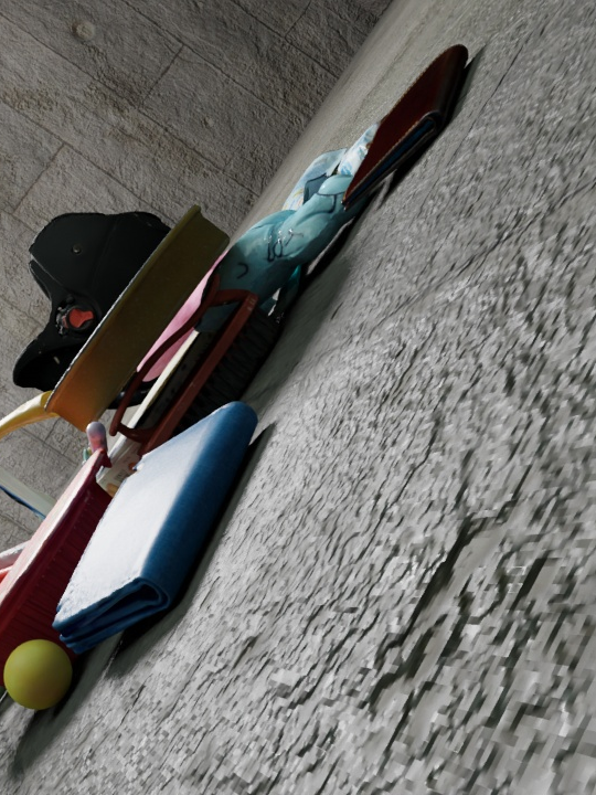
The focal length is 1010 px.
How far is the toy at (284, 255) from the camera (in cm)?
79.0
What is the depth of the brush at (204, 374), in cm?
73.5
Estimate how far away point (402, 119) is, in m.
0.698
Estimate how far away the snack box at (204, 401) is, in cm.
88.8
